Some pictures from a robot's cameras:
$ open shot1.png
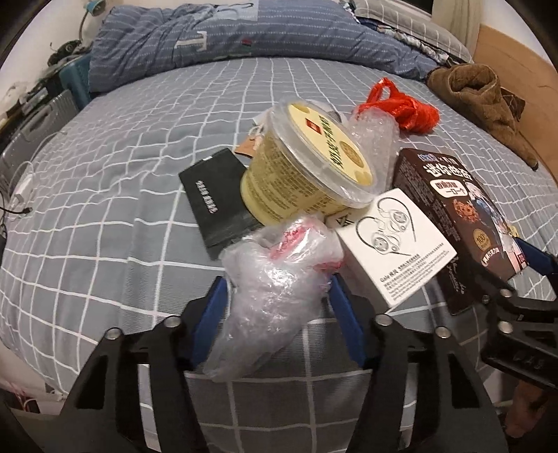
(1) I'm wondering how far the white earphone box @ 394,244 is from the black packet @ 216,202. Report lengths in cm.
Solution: Roughly 13.3 centimeters.
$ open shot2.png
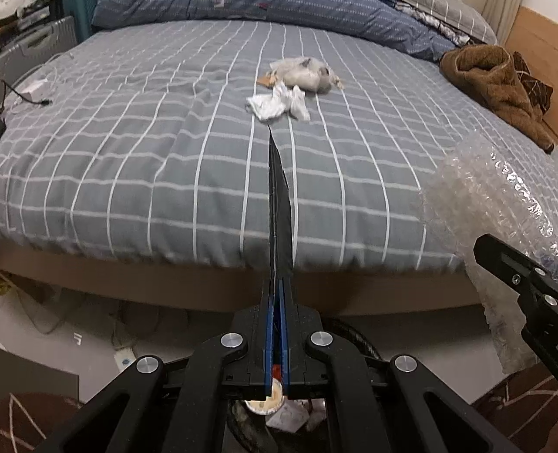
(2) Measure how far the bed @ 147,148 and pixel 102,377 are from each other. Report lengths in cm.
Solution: I'd say 64.0 centimeters.
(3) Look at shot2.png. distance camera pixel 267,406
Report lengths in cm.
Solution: I'd say 46.6 centimeters.
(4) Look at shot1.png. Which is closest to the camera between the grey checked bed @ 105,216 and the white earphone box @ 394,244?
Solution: The closer one is the white earphone box.
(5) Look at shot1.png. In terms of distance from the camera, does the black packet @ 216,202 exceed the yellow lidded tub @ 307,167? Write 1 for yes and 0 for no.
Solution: 1
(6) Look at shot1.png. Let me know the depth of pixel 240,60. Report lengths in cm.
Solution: Maybe 58.9 centimeters.
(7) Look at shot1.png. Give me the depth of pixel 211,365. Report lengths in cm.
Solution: I'd say 9.6 centimeters.
